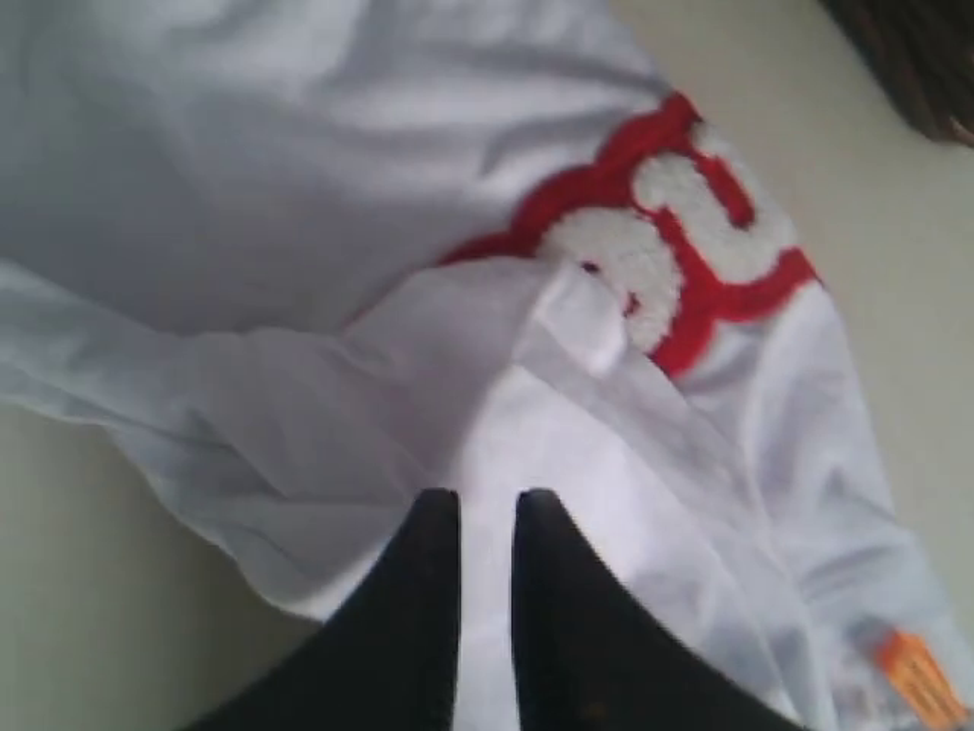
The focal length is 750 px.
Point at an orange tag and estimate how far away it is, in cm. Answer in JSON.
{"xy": [913, 670], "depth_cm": 24.0}
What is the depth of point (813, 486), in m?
0.235
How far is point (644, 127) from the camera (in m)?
0.234
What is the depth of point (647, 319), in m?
0.216
